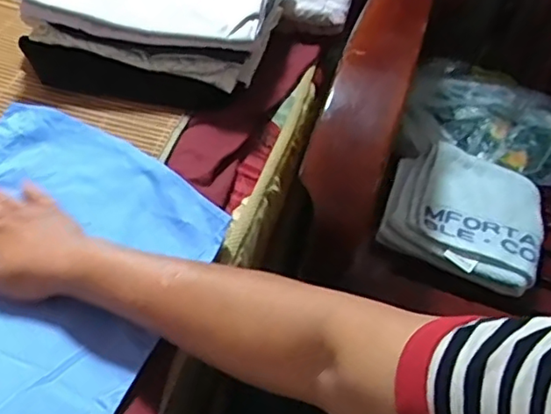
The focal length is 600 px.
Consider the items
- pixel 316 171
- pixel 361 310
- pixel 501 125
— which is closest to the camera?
pixel 361 310

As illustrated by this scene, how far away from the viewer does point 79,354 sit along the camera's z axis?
0.48m

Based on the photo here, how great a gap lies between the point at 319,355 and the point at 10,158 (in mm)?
391

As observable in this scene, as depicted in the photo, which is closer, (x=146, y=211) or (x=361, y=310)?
(x=361, y=310)

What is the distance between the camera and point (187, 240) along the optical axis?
22.11 inches

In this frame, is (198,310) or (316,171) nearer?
(198,310)

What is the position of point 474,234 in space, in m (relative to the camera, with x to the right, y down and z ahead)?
(0.229, 0.032, 0.720)

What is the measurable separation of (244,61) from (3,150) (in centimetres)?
27.7

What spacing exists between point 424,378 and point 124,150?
40.1 centimetres

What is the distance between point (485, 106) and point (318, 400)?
2.034 feet

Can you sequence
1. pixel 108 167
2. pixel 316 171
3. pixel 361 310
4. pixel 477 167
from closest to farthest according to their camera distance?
pixel 361 310
pixel 316 171
pixel 108 167
pixel 477 167

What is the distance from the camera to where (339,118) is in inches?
22.12

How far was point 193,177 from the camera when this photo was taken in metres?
0.61

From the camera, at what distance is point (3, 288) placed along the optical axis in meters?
0.50

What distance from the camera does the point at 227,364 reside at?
444mm

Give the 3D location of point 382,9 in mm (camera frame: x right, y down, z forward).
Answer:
(125, -234, 729)

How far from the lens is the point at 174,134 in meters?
0.64

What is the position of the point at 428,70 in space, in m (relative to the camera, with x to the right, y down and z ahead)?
(0.239, -0.213, 0.970)

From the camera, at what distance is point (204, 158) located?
2.039 feet

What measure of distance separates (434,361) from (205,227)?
0.29m

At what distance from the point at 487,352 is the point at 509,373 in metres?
0.02

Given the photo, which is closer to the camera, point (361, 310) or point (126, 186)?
point (361, 310)

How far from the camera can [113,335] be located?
0.49 m
